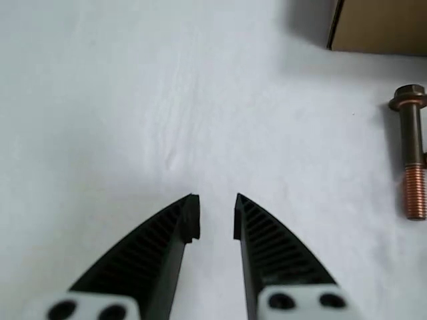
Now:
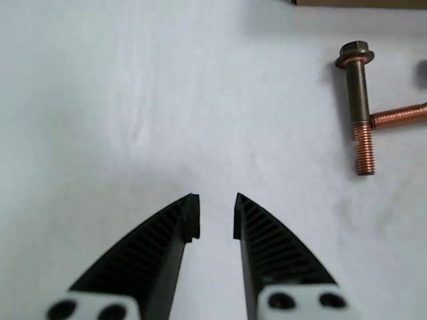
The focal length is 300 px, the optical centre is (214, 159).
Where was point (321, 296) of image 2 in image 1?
on the gripper
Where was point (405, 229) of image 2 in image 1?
out of view
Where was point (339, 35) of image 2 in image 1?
[392, 79]
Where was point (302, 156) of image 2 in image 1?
[349, 193]
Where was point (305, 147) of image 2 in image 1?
[352, 184]
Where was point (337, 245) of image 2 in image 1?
[382, 292]
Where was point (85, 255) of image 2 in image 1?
hidden
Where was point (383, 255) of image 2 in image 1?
out of view
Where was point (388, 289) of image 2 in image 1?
out of view
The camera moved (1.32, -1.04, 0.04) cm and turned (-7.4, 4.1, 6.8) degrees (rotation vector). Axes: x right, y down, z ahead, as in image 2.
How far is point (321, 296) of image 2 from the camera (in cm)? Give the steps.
Match in image 1: it moves with the camera, so can't triangulate
Estimated depth ≈ 7.4 cm
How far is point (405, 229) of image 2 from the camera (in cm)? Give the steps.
Match in image 1: out of view, so can't triangulate
Estimated depth ≈ 16.6 cm
